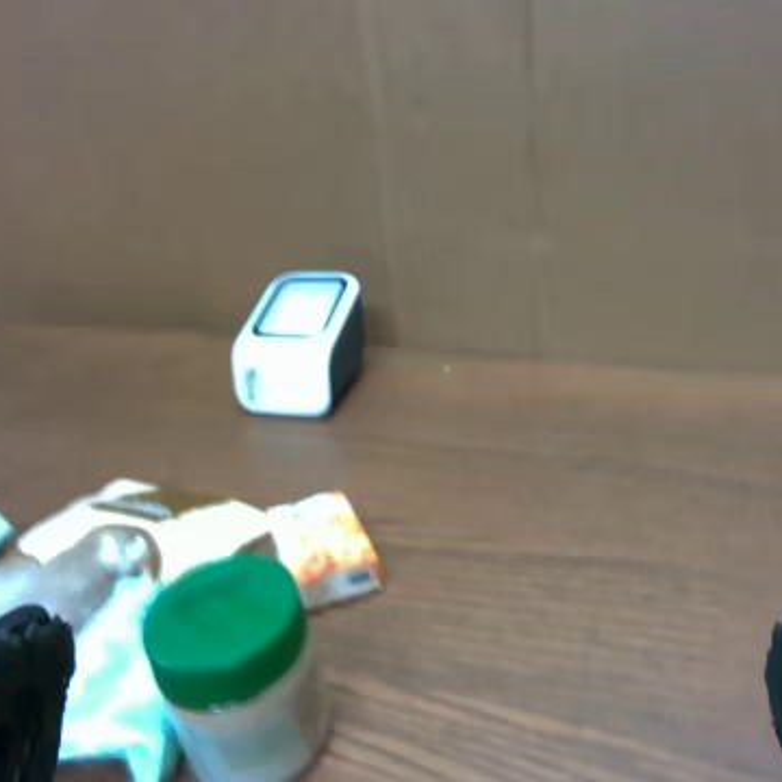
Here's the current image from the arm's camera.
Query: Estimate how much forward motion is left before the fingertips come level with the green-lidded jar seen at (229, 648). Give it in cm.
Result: approximately 13.5 centimetres
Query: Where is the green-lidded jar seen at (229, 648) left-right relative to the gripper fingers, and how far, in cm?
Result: 8.0 centimetres to the left
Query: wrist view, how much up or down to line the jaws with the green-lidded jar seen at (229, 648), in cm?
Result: 13.6 centimetres down
